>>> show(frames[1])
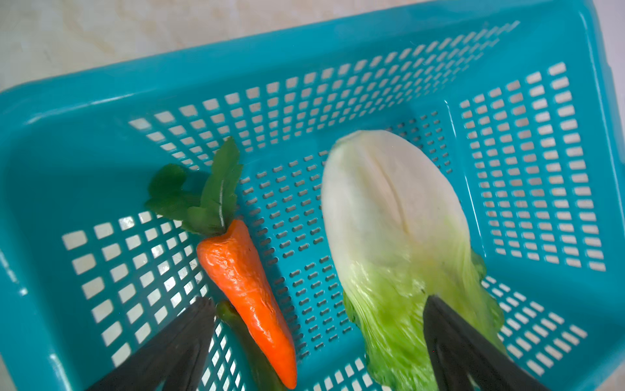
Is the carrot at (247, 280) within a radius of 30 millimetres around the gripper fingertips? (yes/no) No
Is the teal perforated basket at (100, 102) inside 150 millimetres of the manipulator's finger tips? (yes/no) Yes
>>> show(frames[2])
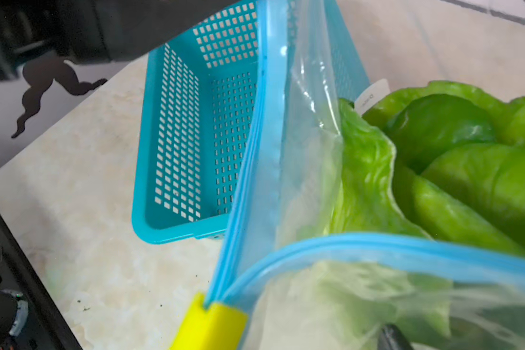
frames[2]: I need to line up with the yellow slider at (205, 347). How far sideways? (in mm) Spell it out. Twenty-one millimetres to the left
